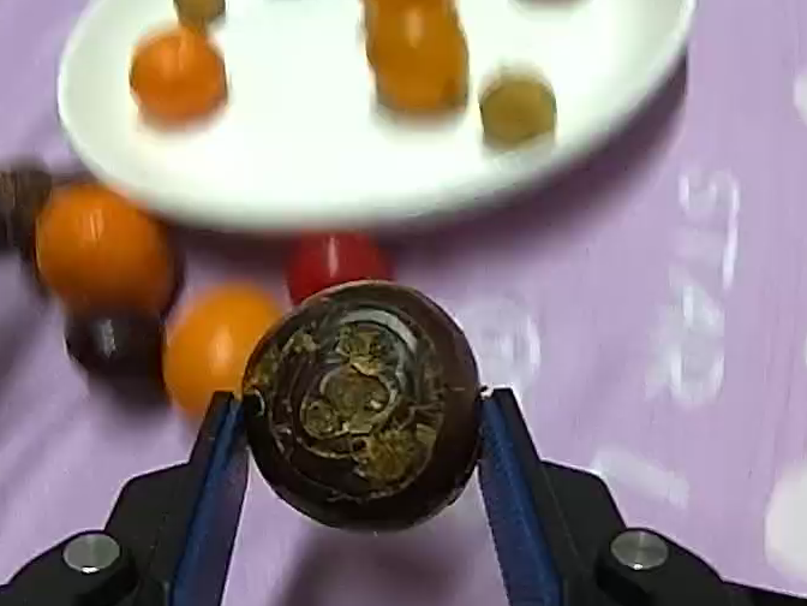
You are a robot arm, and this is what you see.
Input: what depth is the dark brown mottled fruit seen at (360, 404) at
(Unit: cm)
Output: 10.8
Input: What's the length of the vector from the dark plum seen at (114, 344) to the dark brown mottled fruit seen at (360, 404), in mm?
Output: 107
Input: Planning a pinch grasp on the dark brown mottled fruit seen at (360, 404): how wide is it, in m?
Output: 0.037
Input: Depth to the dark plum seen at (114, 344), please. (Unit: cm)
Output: 19.0
